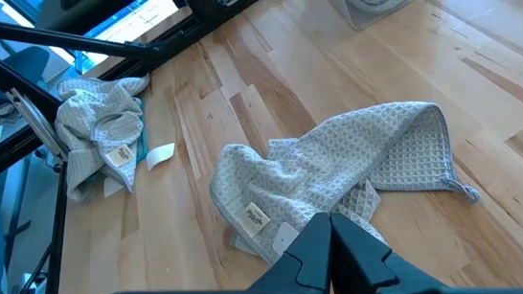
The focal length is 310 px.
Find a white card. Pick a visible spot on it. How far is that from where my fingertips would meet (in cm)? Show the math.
Where the fingertips would meet: pixel (333, 226), depth ≈ 10.9 cm
White card: pixel (161, 153), depth ≈ 46.5 cm
Ahead = object depth - fingertip depth = 46.5 - 10.9 = 35.6 cm
Right of the fingertips ≈ -22.5 cm
Down from the fingertips ≈ -4.9 cm
Distance = √(ahead² + right² + down²) = √(35.6² + (-22.5)² + (-4.9)²) = 42.4 cm
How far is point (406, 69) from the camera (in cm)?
38.0
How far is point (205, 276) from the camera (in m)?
0.335
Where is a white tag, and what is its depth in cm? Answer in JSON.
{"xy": [287, 230], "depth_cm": 27.7}
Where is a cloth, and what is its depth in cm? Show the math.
Location: (378, 147)
Edge pixels: (223, 215), (451, 153)
Size in the image = √((451 - 223)² + (215 - 153)²) = 236 px
Real size ≈ 22.8 cm
Distance = focal length × real size / size in the image = 310 × 22.8 / 236 = 29.9 cm
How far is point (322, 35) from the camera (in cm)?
47.5
